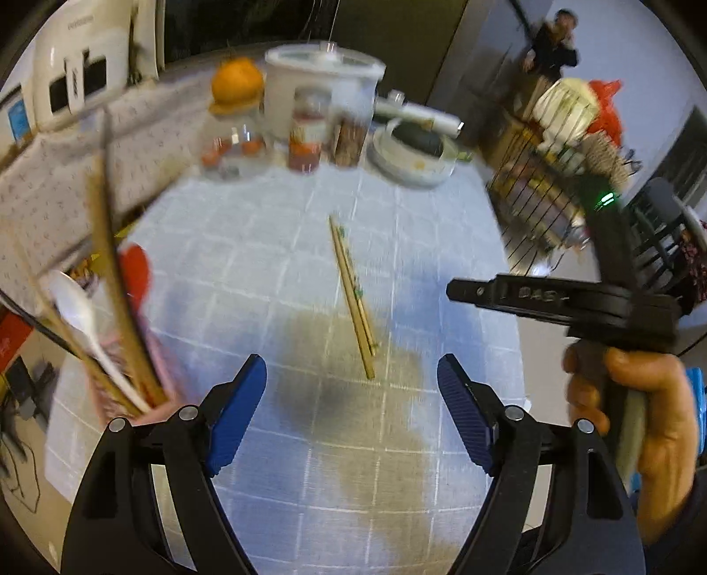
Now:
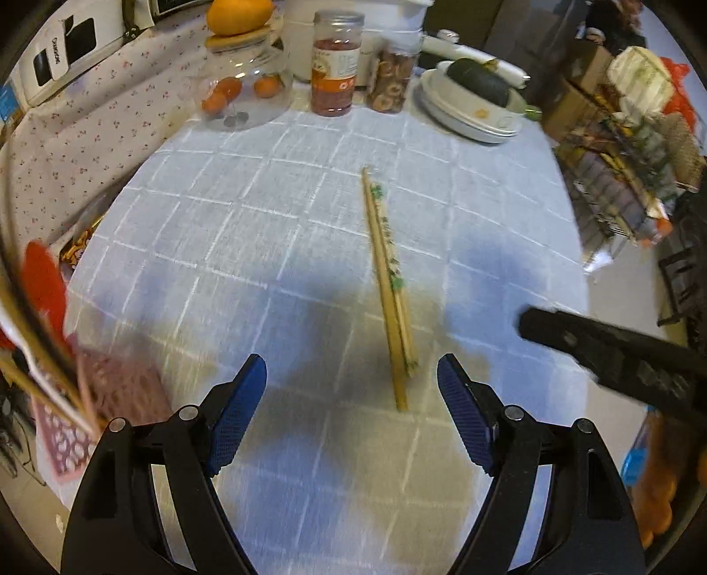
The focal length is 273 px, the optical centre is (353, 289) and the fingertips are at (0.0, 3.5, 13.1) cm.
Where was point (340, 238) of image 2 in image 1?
[317, 264]
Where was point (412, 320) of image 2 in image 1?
[371, 317]
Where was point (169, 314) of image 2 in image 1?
[193, 321]
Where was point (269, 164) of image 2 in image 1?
[261, 212]
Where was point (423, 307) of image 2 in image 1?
[378, 308]
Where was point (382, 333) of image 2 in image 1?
[352, 328]
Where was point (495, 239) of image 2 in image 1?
[431, 259]
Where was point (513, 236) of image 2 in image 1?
[446, 256]
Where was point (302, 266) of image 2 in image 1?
[293, 285]
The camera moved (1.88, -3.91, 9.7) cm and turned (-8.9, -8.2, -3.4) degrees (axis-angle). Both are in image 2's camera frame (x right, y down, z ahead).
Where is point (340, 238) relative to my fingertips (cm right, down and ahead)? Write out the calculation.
In image 1: (317, 264)
Lens distortion: small
Corrected for the turn = (317, 264) rotated by (8.9, 8.2, 3.4) degrees = (359, 220)
Shift in x = 359 − 340 = 19 px
Pixels from centre = 359 − 353 = 6 px
Depth = (focal length × move right − pixels from centre × move ahead) / shift = (273 × 1.88 − 6 × 9.7) / 19 = (513.24 − 58.2) / 19 = 455.04 / 19 = 23.9 cm
Right of the camera = (x − centre x) × depth / focal length = (340 − 353) × 23.9 / 273 = -1.1 cm
Down from the camera = (y − centre y) × depth / focal length = (238 − 289) × 23.9 / 273 = -4.5 cm
Offset = (right, down, depth) − fingertips = (-1.1, -4.5, 23.9) − (0.0, 3.5, 13.1) = (-1.1, -8.0, 10.8) cm
If I closed now, would that point be between the fingertips? no
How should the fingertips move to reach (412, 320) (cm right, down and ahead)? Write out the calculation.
In image 1: (371, 317)
Lens distortion: small
Corrected for the turn = (371, 317) rotated by (8.9, 8.2, 3.4) degrees = (410, 277)
Shift in y = 277 − 320 = -43 px
Pixels from centre = 277 − 289 = -12 px
Depth = (focal length × move down − pixels from centre × move ahead) / shift = (273 × (-3.91) − (-12) × 9.7) / (-43) = (-1067.43 − (-116.4)) / (-43) = -951.03 / (-43) = 22.1 cm
Right of the camera = (x − centre x) × depth / focal length = (412 − 353) × 22.1 / 273 = 4.8 cm
Down from the camera = (y − centre y) × depth / focal length = (320 − 289) × 22.1 / 273 = 2.5 cm
Offset = (right, down, depth) − fingertips = (4.8, 2.5, 22.1) − (0.0, 3.5, 13.1) = (4.8, -1.0, 9.0) cm
If I closed now, would that point be between the fingertips? no
